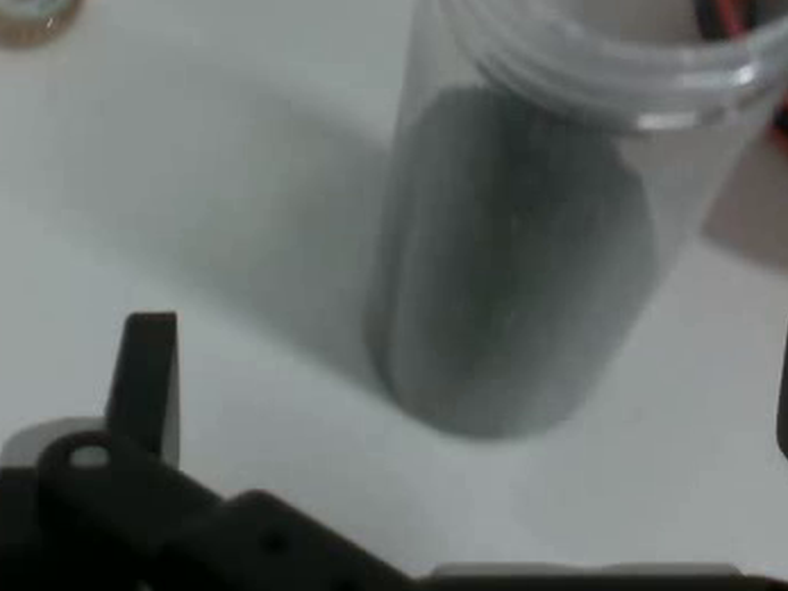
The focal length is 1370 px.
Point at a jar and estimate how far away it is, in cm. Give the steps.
Pixel: (577, 128)
Endpoints: (415, 29), (744, 147)
Size in the image = √((744 - 415)² + (147 - 29)²) = 350 px
Physical size ≈ 5.7 cm
Depth = focal length × physical size / size in the image = 1370 × 5.7 / 350 = 22.3 cm
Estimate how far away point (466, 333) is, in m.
0.296
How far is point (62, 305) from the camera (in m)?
0.373
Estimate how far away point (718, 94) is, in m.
0.203
